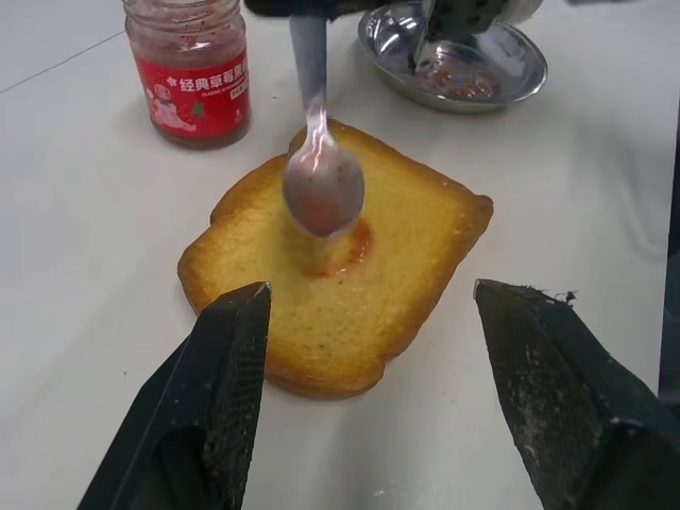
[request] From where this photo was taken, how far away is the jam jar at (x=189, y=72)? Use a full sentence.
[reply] Seen from the camera, the jam jar at (x=189, y=72) lies at a depth of 19.7 centimeters.
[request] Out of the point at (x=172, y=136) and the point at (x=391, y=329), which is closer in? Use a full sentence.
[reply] Between the point at (x=172, y=136) and the point at (x=391, y=329), the lens is nearest to the point at (x=391, y=329).
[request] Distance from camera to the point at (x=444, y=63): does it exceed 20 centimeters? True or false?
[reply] True
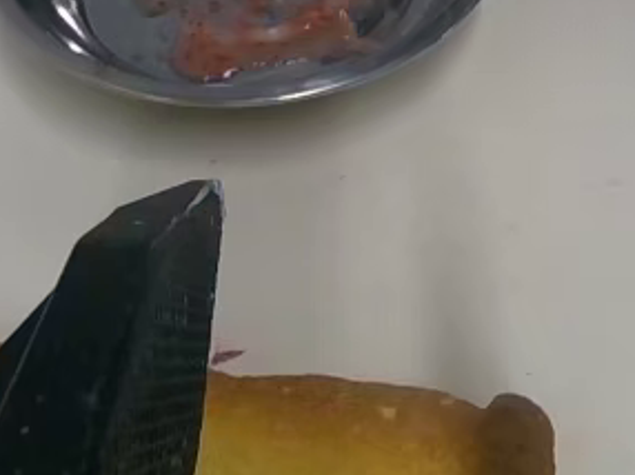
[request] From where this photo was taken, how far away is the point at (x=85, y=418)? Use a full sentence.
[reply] Seen from the camera, the point at (x=85, y=418) lies at a depth of 6.5 centimeters.
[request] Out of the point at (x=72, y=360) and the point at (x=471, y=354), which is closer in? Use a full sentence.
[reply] Between the point at (x=72, y=360) and the point at (x=471, y=354), the lens is nearest to the point at (x=72, y=360).
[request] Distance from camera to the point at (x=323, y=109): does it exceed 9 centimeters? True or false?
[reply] True
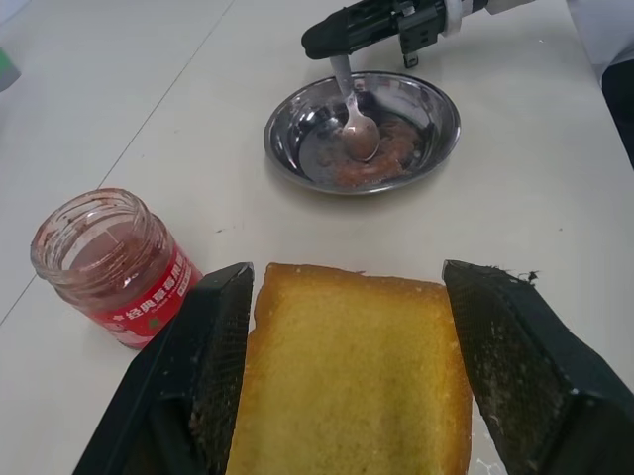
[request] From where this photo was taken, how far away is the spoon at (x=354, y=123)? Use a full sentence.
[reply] Seen from the camera, the spoon at (x=354, y=123) lies at a depth of 29.5 centimeters.
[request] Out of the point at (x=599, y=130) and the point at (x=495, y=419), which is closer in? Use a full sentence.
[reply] Between the point at (x=599, y=130) and the point at (x=495, y=419), the lens is nearest to the point at (x=495, y=419).
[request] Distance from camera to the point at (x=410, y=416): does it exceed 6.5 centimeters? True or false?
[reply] True
